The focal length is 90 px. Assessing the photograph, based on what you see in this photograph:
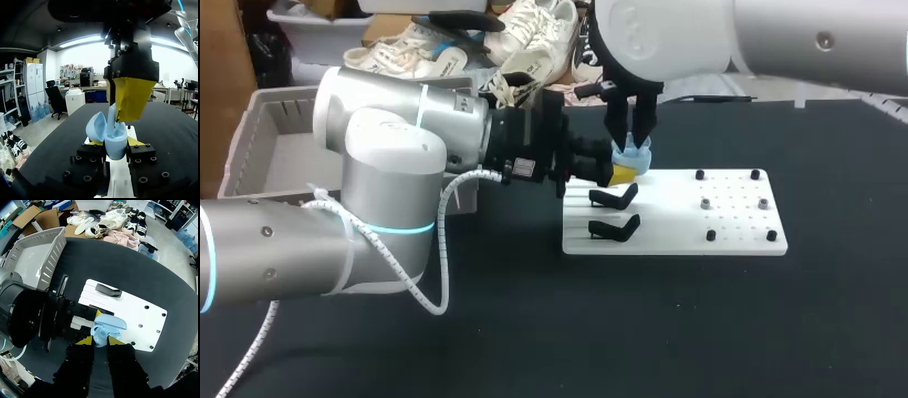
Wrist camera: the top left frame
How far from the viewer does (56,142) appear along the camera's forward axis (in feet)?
0.821

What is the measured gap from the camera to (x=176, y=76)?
7.292 feet

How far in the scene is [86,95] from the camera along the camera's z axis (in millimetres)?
2885

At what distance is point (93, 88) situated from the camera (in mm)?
2618

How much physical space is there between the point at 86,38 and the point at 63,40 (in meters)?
1.042

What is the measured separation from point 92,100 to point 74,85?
3.272 feet

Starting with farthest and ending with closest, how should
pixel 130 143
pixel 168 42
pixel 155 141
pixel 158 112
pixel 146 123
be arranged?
pixel 168 42 → pixel 158 112 → pixel 146 123 → pixel 155 141 → pixel 130 143

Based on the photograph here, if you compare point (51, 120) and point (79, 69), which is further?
point (79, 69)

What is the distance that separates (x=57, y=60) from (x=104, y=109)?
3.885 m

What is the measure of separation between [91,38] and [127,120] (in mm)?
3193

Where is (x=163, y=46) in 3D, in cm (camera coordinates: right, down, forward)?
(226.3, -207.9, 218.1)

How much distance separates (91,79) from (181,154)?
2794mm

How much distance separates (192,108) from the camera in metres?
1.752

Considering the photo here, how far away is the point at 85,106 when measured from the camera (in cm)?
63.4

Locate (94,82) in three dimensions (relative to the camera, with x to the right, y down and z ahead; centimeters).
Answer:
(-16.6, -52.1, 284.9)

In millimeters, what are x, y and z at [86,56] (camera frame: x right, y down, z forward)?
(-544, -1603, 3044)

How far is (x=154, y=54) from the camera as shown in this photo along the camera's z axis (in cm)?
234.7

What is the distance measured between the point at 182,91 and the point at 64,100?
160.97 inches

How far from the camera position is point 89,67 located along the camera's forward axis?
272.0 centimetres

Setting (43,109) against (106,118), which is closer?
(106,118)

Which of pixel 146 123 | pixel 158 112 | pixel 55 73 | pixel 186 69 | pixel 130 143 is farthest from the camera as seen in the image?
pixel 55 73

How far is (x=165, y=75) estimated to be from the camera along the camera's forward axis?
2.154 m

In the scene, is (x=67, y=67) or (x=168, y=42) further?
(x=67, y=67)
